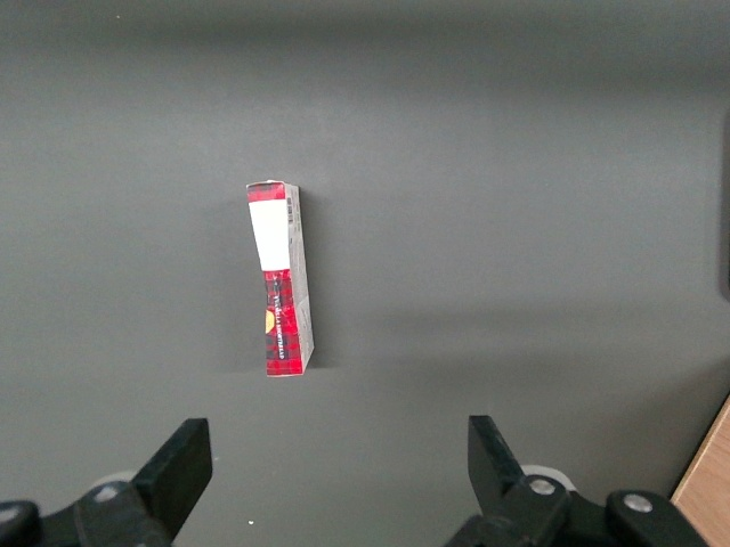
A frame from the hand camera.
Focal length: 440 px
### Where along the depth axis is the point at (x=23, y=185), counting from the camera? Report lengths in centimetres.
~51.6 cm

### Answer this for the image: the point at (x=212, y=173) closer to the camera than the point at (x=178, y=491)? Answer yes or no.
No

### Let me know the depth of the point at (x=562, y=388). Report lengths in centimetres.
~56.4 cm

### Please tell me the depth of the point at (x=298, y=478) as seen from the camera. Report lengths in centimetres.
~58.9 cm

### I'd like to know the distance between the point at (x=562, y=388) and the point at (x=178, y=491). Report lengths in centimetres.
~54.4 cm

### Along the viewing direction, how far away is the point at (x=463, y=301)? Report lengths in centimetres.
~54.2 cm

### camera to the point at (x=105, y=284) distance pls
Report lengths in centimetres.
~53.6 cm

